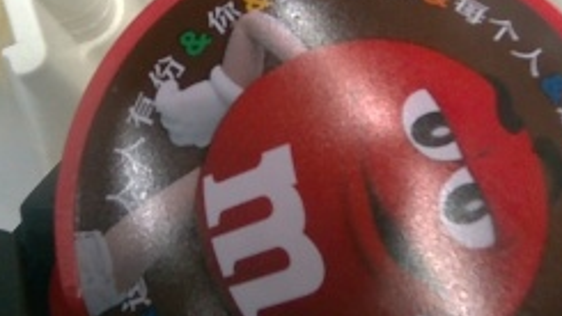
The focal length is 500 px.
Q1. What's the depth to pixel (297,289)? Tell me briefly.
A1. About 4.6 cm.

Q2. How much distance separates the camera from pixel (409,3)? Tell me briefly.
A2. Roughly 5.1 cm.

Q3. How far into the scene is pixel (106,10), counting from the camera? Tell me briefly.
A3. Maybe 11.6 cm.

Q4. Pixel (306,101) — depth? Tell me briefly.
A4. Approximately 4.8 cm.

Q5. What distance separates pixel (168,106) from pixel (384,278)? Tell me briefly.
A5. About 2.6 cm, straight-line.

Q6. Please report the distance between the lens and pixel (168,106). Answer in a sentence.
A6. The depth is 4.9 cm.

